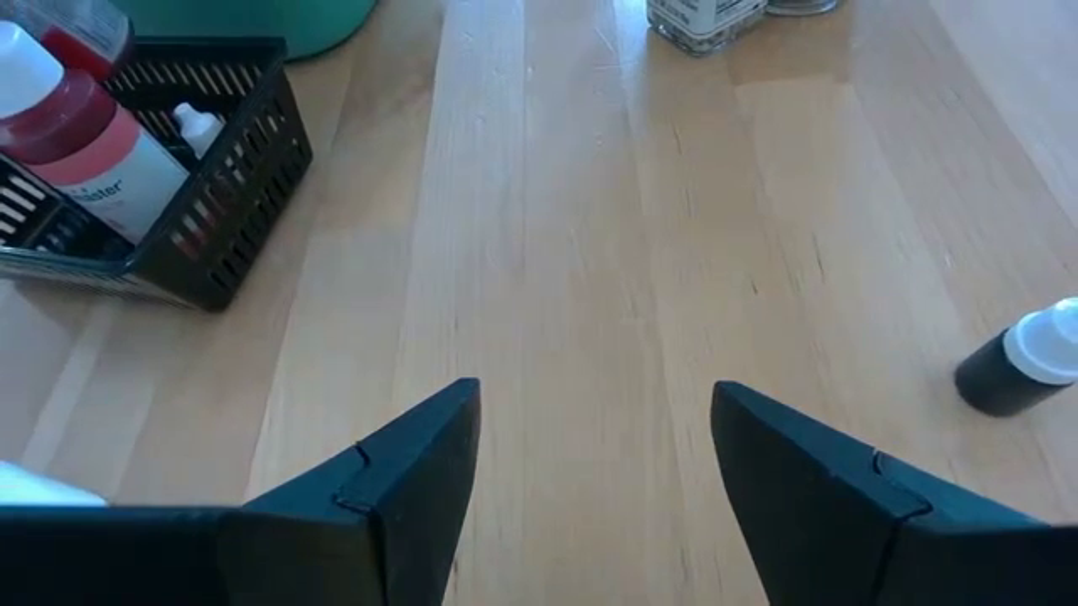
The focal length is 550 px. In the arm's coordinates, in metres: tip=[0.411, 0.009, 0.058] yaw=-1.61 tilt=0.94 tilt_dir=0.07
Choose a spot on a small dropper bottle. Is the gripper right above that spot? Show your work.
Small dropper bottle: at (1024, 357)
Going straight down, the gripper lands at: (609, 490)
Gap right in the image ≈ 0.107 m
Gap up in the image ≈ 0.020 m
Image right, in the arm's axes = (cos(yaw), sin(yaw)) = (cos(-1.61), sin(-1.61)) = (-0.039, -0.999)
Image up, in the arm's axes = (-sin(yaw), cos(yaw)) = (0.999, -0.039)
Move = gap right × image right + gap up × image up = 0.107 × (-0.039, -0.999) + 0.020 × (0.999, -0.039) = (0.016, -0.108) m
Target = tip + move = (0.411, 0.009) + (0.016, -0.108) = (0.427, -0.099) m
Distance to move = √(0.016² + (-0.108)²) = 0.109 m
Lined up (within 0.02 m)? 0.109 ≥ 0.02, so no
